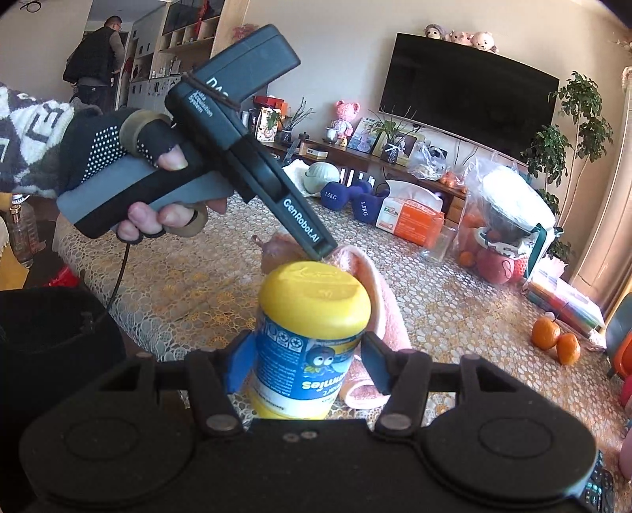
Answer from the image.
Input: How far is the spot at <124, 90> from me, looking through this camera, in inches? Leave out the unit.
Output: 138.3
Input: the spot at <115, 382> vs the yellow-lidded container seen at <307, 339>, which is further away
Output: yellow-lidded container seen at <307, 339>
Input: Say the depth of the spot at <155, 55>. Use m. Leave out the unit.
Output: 2.942
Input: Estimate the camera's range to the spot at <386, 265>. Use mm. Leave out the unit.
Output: 460
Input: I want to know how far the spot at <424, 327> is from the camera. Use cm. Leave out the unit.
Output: 33.3
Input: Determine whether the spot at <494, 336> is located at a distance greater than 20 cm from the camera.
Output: yes
